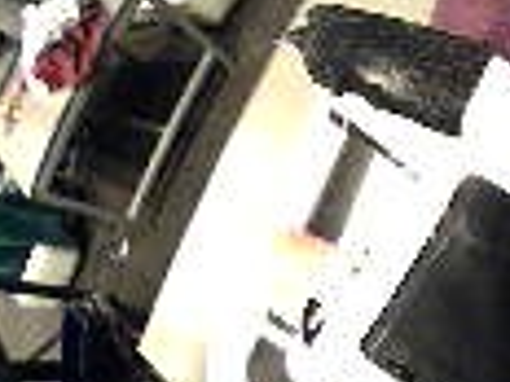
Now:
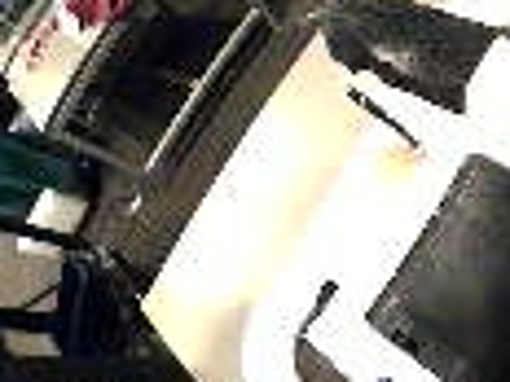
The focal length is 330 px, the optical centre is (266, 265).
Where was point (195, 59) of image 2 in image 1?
[161, 101]
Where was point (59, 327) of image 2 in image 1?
[68, 373]
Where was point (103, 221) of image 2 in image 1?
[95, 270]
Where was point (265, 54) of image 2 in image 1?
[223, 95]
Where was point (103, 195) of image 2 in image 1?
[91, 245]
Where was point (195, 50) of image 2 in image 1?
[162, 88]
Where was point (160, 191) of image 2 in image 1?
[145, 235]
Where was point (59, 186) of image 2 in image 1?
[49, 241]
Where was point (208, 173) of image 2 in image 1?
[184, 214]
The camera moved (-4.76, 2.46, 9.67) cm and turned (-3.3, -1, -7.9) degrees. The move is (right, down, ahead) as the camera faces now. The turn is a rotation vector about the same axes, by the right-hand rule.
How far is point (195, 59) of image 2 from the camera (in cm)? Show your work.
Same point in image 1: (161, 101)
Lens distortion: too large to triangulate
Estimated depth ≈ 161.9 cm
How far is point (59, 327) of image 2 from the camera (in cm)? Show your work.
Same point in image 1: (68, 373)
Lens distortion: too large to triangulate
Estimated depth ≈ 123.8 cm
